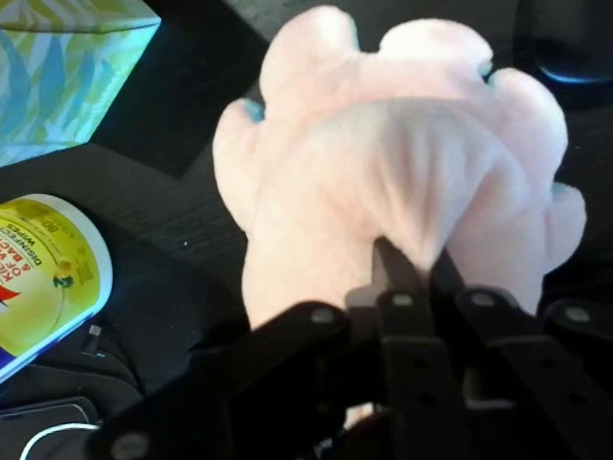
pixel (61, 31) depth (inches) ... 11.2
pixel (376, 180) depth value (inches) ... 6.4
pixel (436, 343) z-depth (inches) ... 4.1
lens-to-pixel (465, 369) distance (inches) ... 5.1
